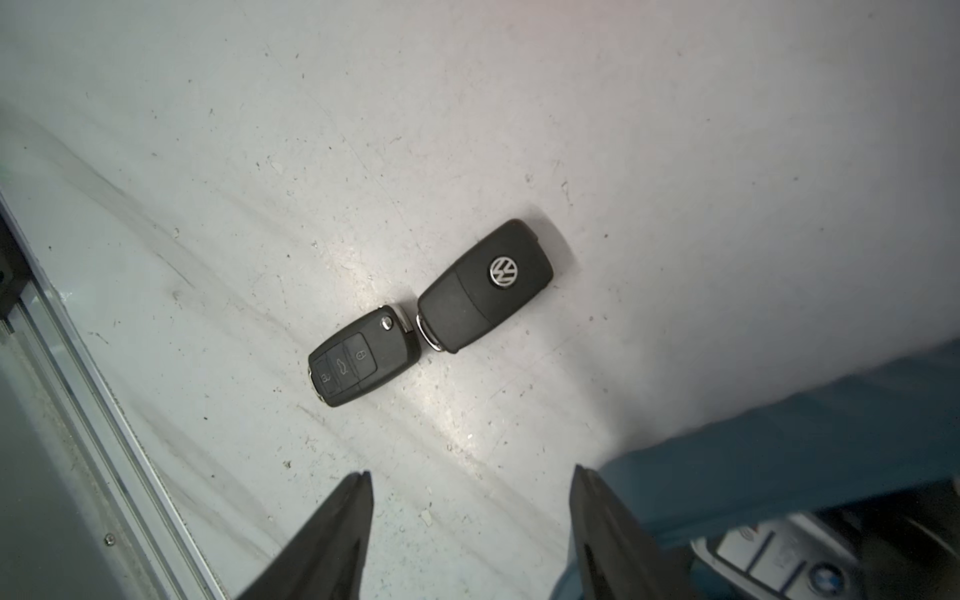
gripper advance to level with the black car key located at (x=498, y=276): 7 cm
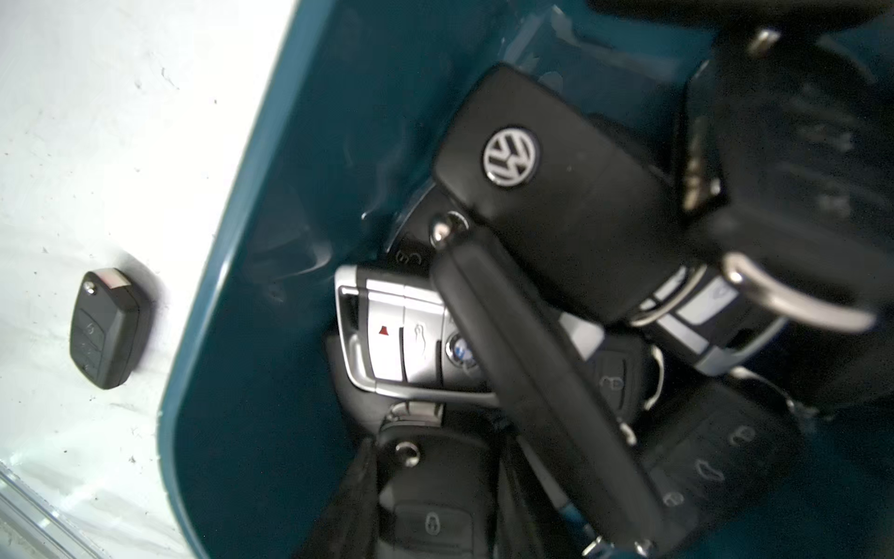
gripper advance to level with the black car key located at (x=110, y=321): 7 cm
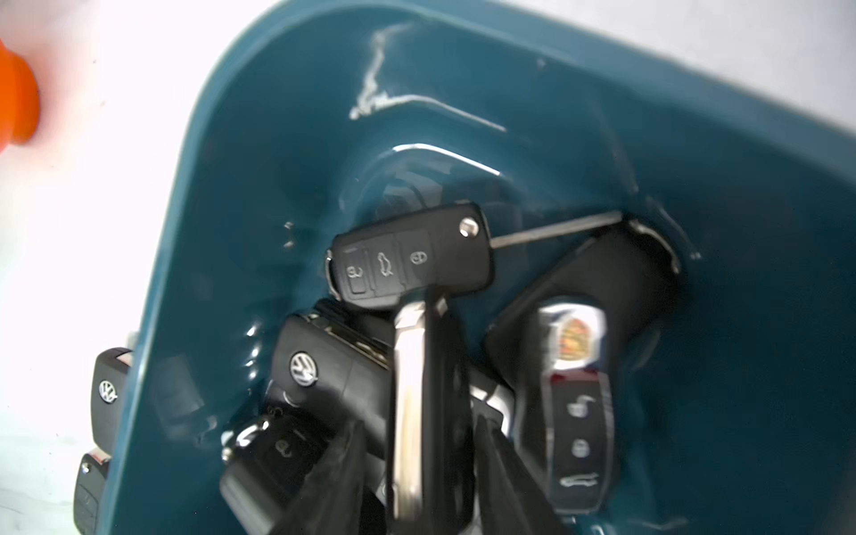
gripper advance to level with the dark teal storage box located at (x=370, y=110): 6 cm
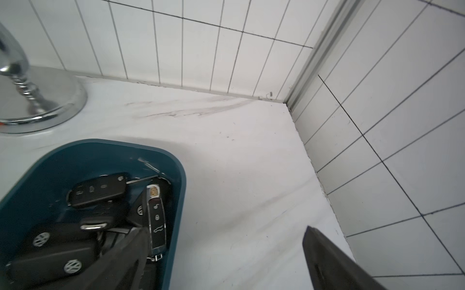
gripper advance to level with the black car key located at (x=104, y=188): 11 cm
